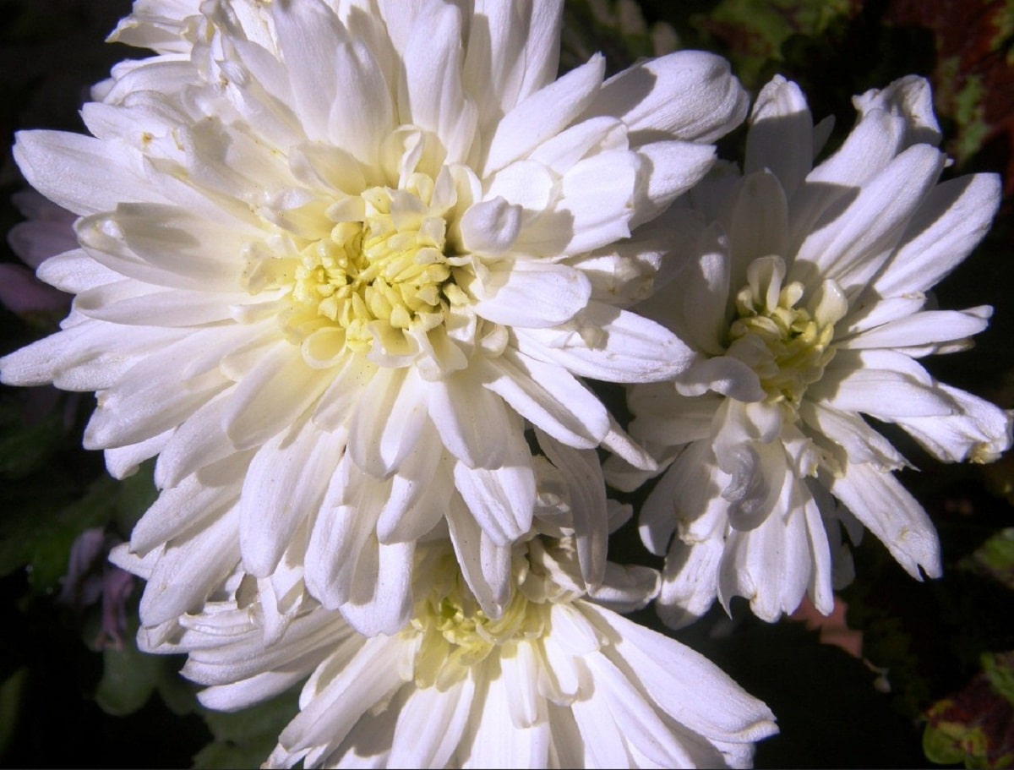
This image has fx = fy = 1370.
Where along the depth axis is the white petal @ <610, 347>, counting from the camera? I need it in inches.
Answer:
5.2 inches.
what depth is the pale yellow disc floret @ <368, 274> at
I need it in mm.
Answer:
145 millimeters.
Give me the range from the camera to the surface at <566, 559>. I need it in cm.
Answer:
16.4 centimeters.
